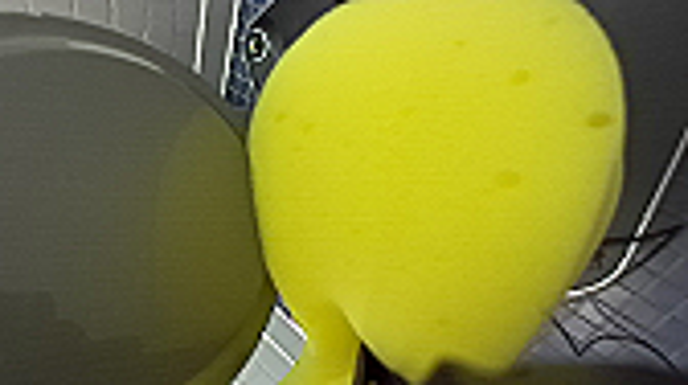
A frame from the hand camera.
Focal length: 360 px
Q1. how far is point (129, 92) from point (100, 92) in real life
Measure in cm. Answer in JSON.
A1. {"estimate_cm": 0.8}

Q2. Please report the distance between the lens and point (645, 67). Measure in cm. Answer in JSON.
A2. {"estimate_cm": 33.6}

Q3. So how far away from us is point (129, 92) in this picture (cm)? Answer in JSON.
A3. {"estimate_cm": 10.7}

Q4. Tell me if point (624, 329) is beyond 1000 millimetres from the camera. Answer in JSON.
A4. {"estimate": false}

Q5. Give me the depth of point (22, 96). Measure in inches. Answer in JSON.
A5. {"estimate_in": 3.6}

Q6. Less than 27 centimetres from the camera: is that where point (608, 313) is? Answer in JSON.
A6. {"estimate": false}

